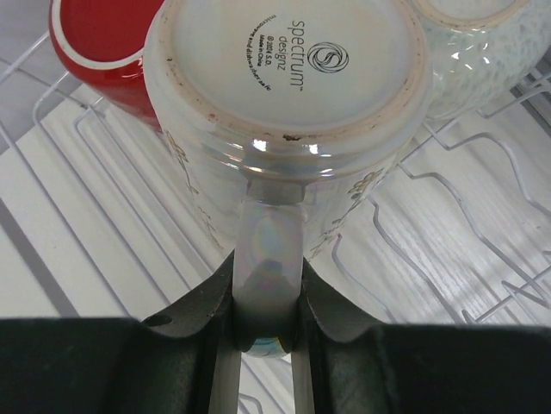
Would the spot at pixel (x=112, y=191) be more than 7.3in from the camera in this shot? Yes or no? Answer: Yes.
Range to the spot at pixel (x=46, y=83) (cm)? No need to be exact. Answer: ~27cm.
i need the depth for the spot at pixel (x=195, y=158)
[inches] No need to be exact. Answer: ~4in.
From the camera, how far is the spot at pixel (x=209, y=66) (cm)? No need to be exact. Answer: ~9cm.
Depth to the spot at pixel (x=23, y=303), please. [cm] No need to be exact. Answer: ~29cm.
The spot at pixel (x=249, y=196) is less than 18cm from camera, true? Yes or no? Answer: Yes.
